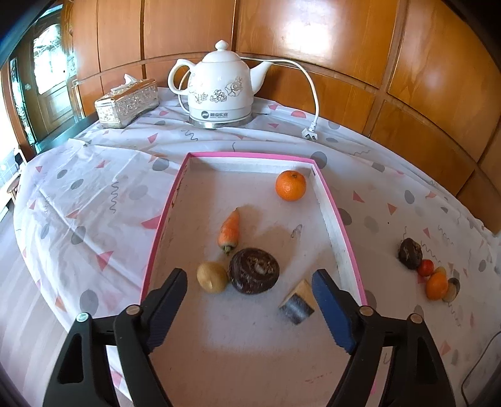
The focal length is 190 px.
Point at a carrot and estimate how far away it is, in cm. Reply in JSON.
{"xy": [230, 229], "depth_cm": 19.0}
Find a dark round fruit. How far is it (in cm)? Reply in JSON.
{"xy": [254, 270], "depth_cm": 16.0}
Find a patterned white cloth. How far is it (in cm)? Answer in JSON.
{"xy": [89, 205], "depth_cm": 22.2}
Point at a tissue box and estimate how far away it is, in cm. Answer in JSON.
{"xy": [121, 106], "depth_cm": 35.6}
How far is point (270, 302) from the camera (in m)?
0.17
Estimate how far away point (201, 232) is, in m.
0.21
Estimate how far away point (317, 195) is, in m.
0.26
